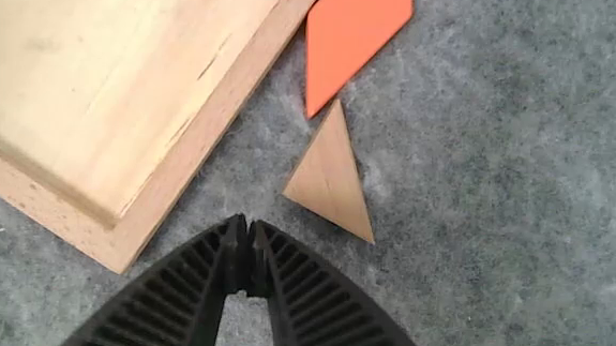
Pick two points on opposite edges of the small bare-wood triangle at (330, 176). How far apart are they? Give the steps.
Real size ≈ 2.3 cm
Endpoints: (285, 188), (356, 170)
Size in the image = √((356 - 285)² + (188 - 170)²) = 73 px
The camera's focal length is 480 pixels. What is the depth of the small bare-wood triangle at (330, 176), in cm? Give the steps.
Depth = focal length × real size / size in the image = 480 × 2.3 / 73 = 15.1 cm
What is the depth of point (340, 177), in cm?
15.2
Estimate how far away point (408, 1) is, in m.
0.158
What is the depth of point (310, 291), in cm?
10.2
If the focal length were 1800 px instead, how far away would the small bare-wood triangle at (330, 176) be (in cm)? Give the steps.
Depth = focal length × real size / size in the image = 1800 × 2.3 / 73 = 56.7 cm
